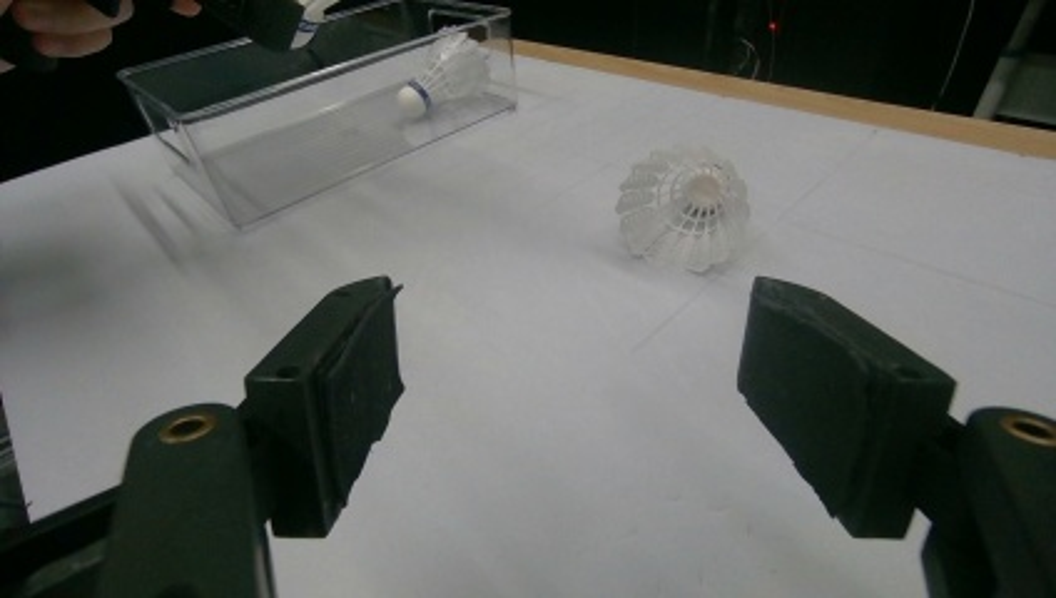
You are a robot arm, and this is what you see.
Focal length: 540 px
true width of the white shuttlecock at (683, 193):
60 millimetres
camera depth of the white shuttlecock at (683, 193):
256 millimetres
